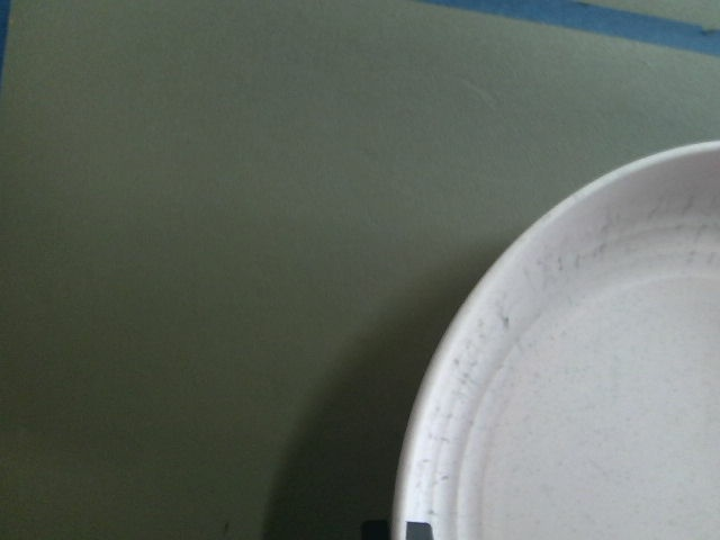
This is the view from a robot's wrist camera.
Operator: How far is pixel <420, 520> from where the picture was taken? Roughly is fine. Say it as you would aloud.
Robot: Sixteen centimetres
Operator: How far does the camera sit from pixel <638, 63>? Roughly is fine. Say it as you would aloud.
Robot: Eighteen centimetres
Operator: how far is it pixel <51, 203> to pixel <23, 28>
Roughly is fine. Say it as you would aloud.
Robot: Five centimetres
Operator: Is pixel <51, 203> less than 20 centimetres away from where the picture was taken?
Robot: Yes
Operator: Can you tell how far pixel <23, 28> is from the camera? Roughly is fine. Say it as you would aloud.
Robot: Sixteen centimetres
Operator: What is the direct line distance between pixel <493, 250> and pixel <201, 447>? Roughly is fine. Say it as you would aloud.
Robot: Twelve centimetres
Operator: How far off is pixel <201, 447> from whoever took this picture? Roughly is fine. Say it as you would aloud.
Robot: Seventeen centimetres
